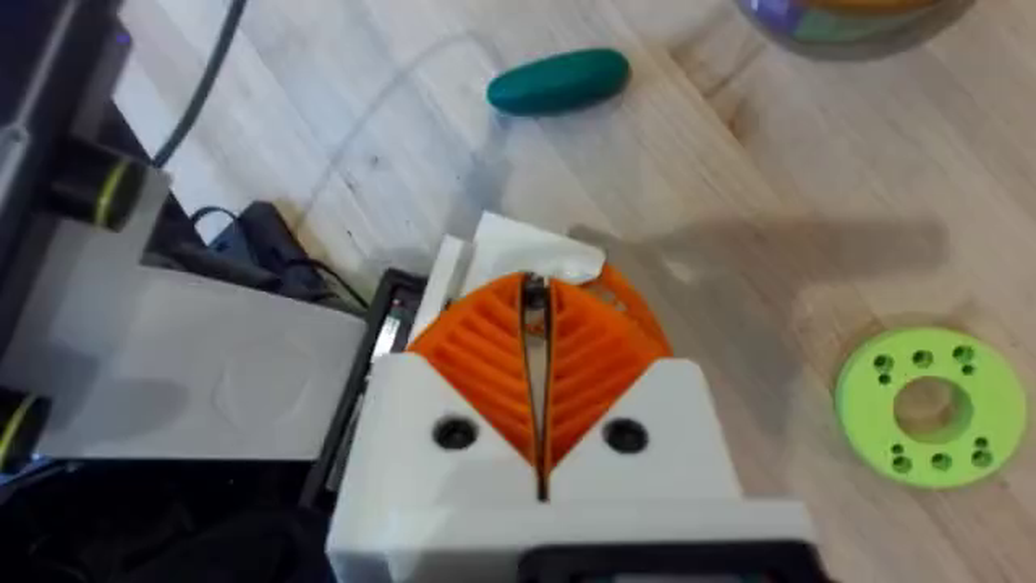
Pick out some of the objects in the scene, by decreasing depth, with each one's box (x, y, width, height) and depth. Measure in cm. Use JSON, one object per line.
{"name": "dark green oval object", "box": [487, 49, 143, 66], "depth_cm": 35.9}
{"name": "lime green ring", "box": [835, 327, 191, 162], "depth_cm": 31.1}

